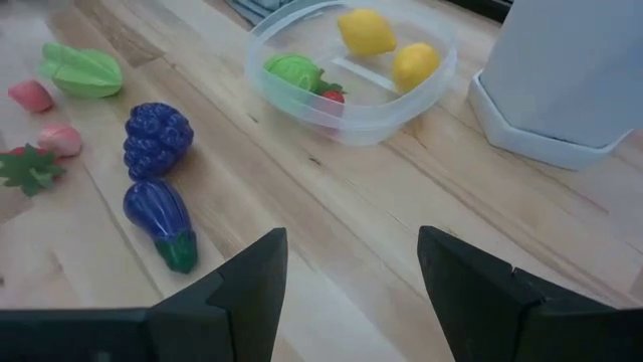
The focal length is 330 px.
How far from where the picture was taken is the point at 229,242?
23.3 centimetres

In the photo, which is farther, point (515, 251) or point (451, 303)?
point (515, 251)

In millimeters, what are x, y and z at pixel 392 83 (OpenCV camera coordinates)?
(69, -97, 322)

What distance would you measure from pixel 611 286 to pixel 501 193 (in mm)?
86

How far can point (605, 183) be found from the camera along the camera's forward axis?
0.832ft

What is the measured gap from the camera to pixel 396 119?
0.797 ft

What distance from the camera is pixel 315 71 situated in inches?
11.03

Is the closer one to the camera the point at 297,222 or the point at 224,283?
the point at 224,283

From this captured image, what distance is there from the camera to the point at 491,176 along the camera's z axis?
26.0cm

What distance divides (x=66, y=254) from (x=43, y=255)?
1.6 centimetres

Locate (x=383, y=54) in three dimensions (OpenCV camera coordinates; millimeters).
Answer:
(65, -137, 350)

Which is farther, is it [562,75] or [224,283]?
[562,75]

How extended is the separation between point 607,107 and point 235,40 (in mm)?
354

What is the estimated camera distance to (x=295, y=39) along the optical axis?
0.344m

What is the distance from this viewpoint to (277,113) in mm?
309

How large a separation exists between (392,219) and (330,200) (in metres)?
0.049

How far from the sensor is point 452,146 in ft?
0.917

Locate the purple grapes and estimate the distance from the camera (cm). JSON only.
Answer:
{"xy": [157, 138], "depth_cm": 24.5}
